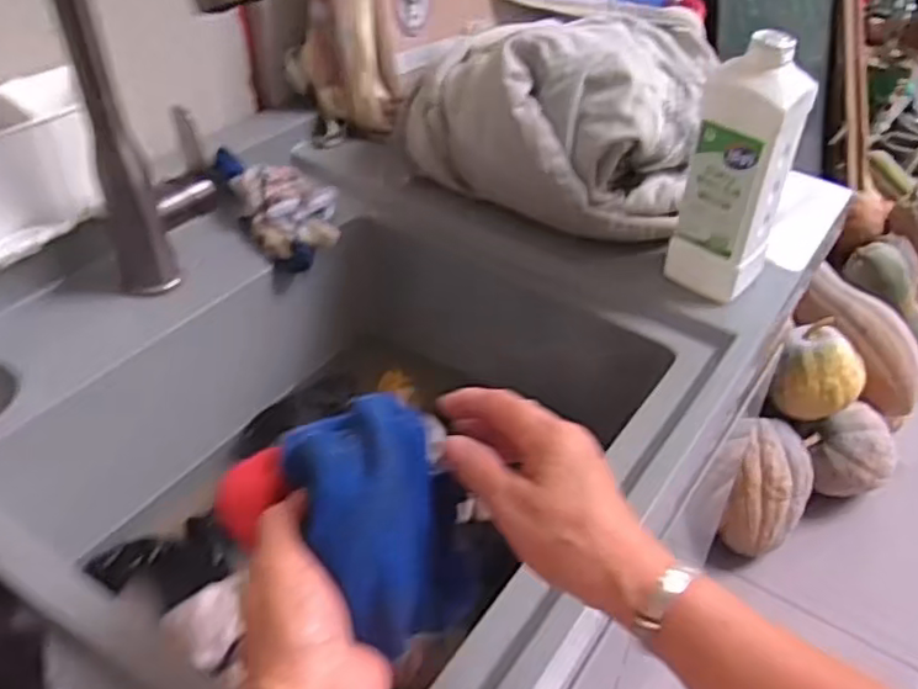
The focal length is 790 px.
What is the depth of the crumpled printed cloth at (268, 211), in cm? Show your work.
Opposite edges: (221, 147), (323, 248)
Physical size: about 14.7 cm
Apparent size = sqrt((323 - 221)^2 + (248 - 147)^2) = 144 px
Distance from the camera = focal length * physical size / apparent size = 790 * 14.7 / 144 = 80.6 cm
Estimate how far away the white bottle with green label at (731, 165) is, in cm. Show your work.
Opposite edges: (781, 31), (698, 295)
Physical size: about 24.6 cm
Apparent size = sqrt((781 - 698)^2 + (295 - 31)^2) = 277 px
Distance from the camera = focal length * physical size / apparent size = 790 * 24.6 / 277 = 70.2 cm
